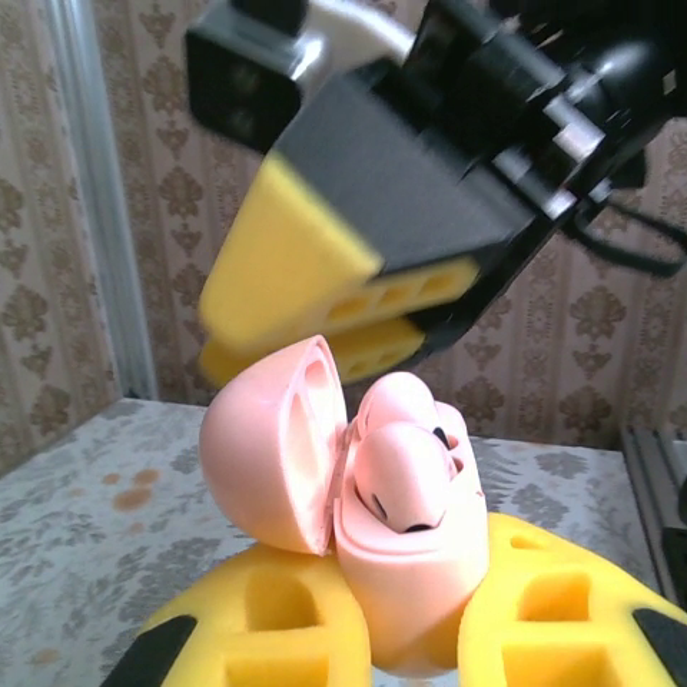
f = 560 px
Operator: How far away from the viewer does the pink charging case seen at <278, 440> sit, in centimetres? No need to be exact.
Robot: Around 6 cm.
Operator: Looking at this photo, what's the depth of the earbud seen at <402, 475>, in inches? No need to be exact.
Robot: 3 in from the camera.
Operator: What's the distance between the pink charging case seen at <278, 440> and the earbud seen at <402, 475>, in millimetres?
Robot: They're about 15 mm apart.
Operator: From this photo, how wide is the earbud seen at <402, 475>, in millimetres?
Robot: Looks like 12 mm.
